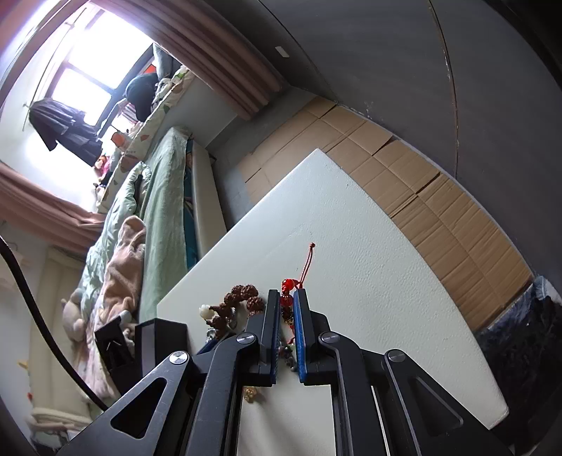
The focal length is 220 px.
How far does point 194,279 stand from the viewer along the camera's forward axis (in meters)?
0.34

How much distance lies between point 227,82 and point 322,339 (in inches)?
60.67

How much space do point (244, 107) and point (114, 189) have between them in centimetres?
130.7

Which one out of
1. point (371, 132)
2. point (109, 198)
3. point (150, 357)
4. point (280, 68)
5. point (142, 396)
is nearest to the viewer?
point (142, 396)

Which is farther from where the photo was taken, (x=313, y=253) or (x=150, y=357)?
(x=150, y=357)

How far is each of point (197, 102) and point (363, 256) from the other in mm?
1651

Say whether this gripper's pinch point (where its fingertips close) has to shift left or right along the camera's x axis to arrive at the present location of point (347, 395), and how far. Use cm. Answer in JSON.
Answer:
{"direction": "right", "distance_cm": 1.6}

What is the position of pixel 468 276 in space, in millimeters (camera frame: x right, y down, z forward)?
(488, 92, 413)

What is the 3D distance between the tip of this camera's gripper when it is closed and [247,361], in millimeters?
62

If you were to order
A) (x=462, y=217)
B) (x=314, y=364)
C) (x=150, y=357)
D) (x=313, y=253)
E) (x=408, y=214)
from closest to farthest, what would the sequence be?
1. (x=314, y=364)
2. (x=313, y=253)
3. (x=150, y=357)
4. (x=462, y=217)
5. (x=408, y=214)

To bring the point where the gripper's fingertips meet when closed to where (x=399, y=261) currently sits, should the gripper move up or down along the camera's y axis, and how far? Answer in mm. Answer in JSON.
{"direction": "up", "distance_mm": 20}

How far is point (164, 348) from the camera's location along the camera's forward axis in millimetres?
254

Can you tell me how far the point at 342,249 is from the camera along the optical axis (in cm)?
20.0

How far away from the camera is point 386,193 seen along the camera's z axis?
65.1cm

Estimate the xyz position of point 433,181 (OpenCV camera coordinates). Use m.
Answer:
(0.478, -0.192, 0.556)

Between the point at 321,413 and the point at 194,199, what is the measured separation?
35.65 inches

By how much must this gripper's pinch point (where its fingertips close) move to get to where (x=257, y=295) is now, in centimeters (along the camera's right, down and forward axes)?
(-3.0, 2.4, 10.7)

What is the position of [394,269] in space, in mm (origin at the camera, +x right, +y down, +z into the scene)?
(91, 23, 161)

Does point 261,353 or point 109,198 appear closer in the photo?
point 261,353

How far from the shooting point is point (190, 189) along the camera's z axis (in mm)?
918

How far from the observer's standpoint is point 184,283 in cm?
35.2

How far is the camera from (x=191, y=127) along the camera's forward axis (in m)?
1.38

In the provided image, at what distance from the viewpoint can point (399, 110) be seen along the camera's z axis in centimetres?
53.5

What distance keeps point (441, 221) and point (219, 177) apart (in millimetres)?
1318

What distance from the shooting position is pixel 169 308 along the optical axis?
0.36 m

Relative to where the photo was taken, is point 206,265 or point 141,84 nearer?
point 206,265

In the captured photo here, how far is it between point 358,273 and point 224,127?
5.608ft
